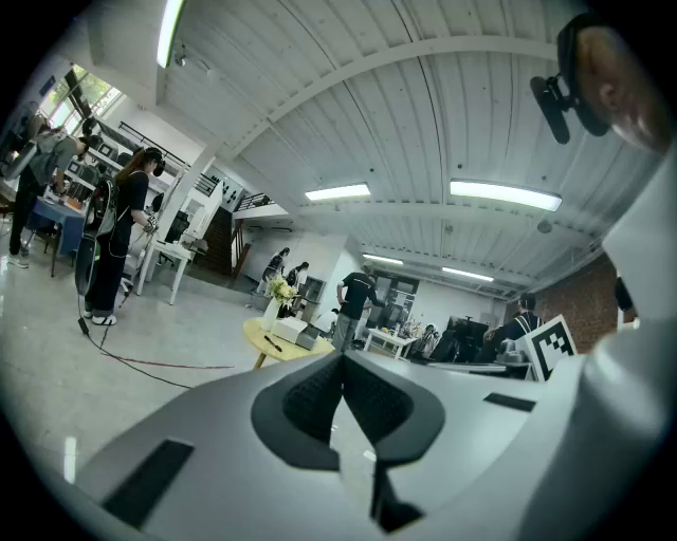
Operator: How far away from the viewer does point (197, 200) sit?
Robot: The camera is 4.91 m from point (197, 200).
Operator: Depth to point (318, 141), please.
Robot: That's 1.83 m.
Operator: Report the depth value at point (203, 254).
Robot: The camera is 3.58 m from point (203, 254).
